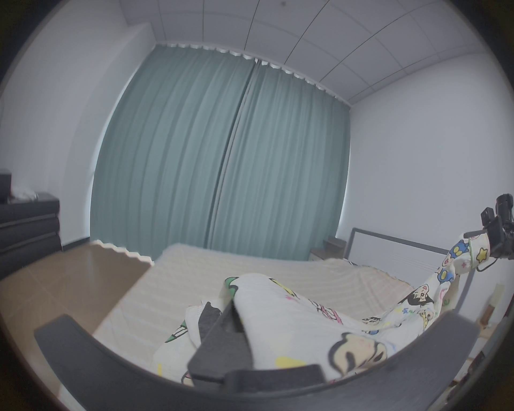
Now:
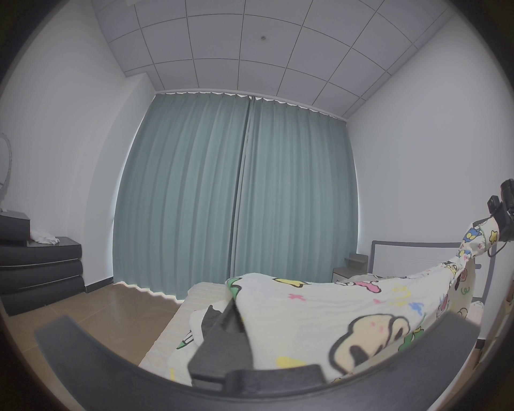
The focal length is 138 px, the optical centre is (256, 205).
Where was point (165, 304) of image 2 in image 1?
[139, 266]
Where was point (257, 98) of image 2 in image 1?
[263, 62]
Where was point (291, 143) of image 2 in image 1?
[290, 114]
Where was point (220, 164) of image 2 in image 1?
[212, 124]
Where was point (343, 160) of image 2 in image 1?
[339, 143]
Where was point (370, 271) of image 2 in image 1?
[346, 257]
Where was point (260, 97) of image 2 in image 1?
[266, 61]
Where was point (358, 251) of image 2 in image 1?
[337, 235]
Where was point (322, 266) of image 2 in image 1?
[300, 244]
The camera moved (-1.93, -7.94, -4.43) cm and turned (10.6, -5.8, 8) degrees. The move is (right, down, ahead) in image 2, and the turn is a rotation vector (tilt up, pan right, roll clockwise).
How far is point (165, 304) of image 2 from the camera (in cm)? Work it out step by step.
Same point in image 1: (139, 266)
Lens distortion: too large to triangulate
Depth ≈ 116.1 cm
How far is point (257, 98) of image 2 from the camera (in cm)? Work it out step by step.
Same point in image 1: (263, 62)
Lens distortion: too large to triangulate
Depth ≈ 182.4 cm
